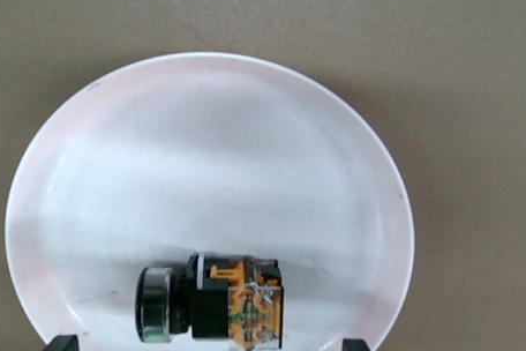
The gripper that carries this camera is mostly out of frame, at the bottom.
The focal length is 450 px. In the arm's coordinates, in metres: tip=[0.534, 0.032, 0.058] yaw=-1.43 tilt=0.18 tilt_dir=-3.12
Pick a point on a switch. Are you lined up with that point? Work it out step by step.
Switch: at (212, 305)
Where the gripper would land: (220, 299)
Gap right in the picture ~ -0.003 m
Gap up in the picture ~ -0.003 m
Picture right, in the arm's axes = (cos(yaw), sin(yaw)) = (cos(-1.43), sin(-1.43)) = (0.140, -0.990)
Picture up, in the arm's axes = (-sin(yaw), cos(yaw)) = (0.990, 0.140)
Move = gap right * picture right + gap up * picture up = -0.003 * (0.140, -0.990) + (-0.003) * (0.990, 0.140) = (-0.003, 0.003) m
Target = tip + move = (0.534, 0.032) + (-0.003, 0.003) = (0.531, 0.035) m
Length of the move = sqrt((-0.003)**2 + 0.003**2) = 0.004 m
Lined up (within 0.02 m)? 0.004 < 0.02, so yes
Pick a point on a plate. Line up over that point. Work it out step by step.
Plate: at (217, 162)
Where the gripper would land: (220, 299)
Gap right in the picture ~ -0.002 m
Gap up in the picture ~ 0.056 m
Picture right, in the arm's axes = (cos(yaw), sin(yaw)) = (cos(-1.43), sin(-1.43)) = (0.140, -0.990)
Picture up, in the arm's axes = (-sin(yaw), cos(yaw)) = (0.990, 0.140)
Move = gap right * picture right + gap up * picture up = -0.002 * (0.140, -0.990) + 0.056 * (0.990, 0.140) = (0.055, 0.010) m
Target = tip + move = (0.534, 0.032) + (0.055, 0.010) = (0.589, 0.042) m
Length of the move = sqrt(0.055**2 + 0.010**2) = 0.056 m
Lined up to begin with (within 0.02 m)? 0.056 >= 0.02, so no
